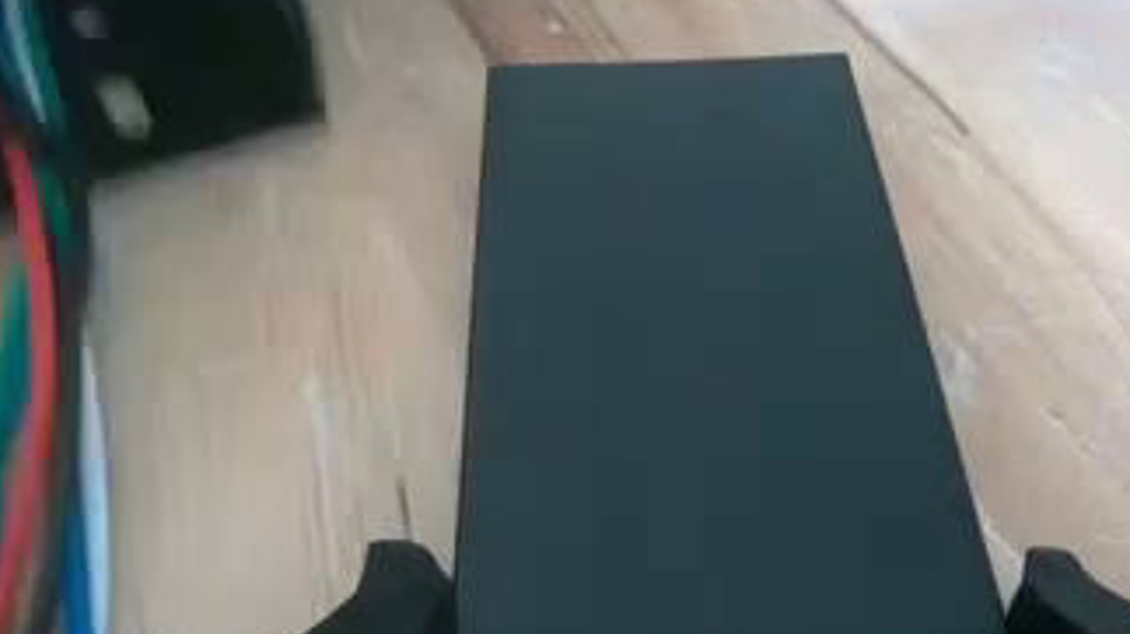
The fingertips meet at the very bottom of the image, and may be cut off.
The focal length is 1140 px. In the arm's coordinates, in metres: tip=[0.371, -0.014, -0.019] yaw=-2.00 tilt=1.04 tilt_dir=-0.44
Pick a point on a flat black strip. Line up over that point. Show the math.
Flat black strip: pixel (701, 488)
Going straight down, the gripper lands at: (756, 614)
Error right in the image: about -0.007 m
Error up in the image: about 0.005 m
Image right, in the arm's axes = (cos(yaw), sin(yaw)) = (cos(-2.00), sin(-2.00)) = (-0.416, -0.909)
Image up, in the arm's axes = (-sin(yaw), cos(yaw)) = (0.909, -0.416)
Move = error right * image right + error up * image up = -0.007 * (-0.416, -0.909) + 0.005 * (0.909, -0.416) = (0.007, 0.004) m
New position = tip + move = (0.371, -0.014) + (0.007, 0.004) = (0.378, -0.010) m
Length of the move = sqrt(0.007^2 + 0.004^2) = 0.008 m
Already lined up (within 0.02 m)? 0.008 < 0.02, so yes
